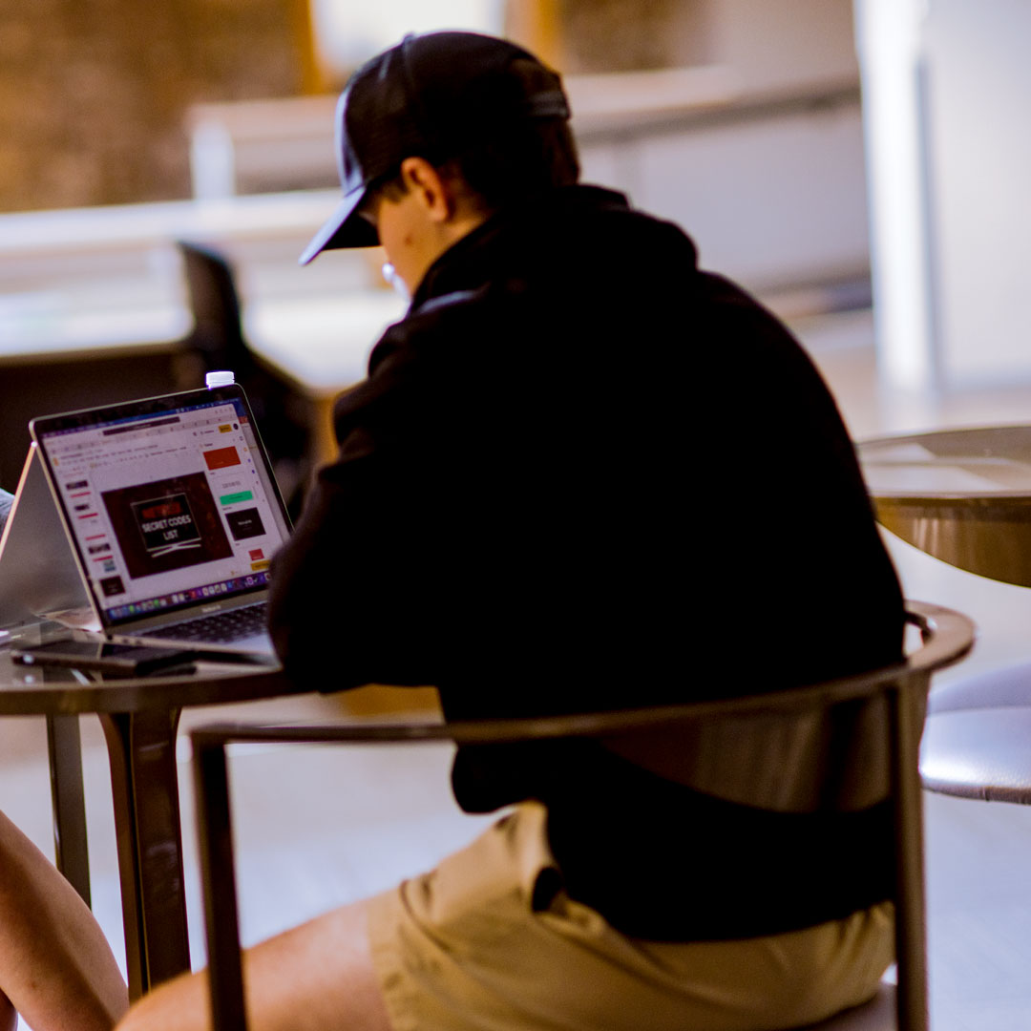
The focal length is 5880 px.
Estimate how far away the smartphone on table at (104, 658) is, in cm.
571.5
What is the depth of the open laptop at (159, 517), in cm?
594.5
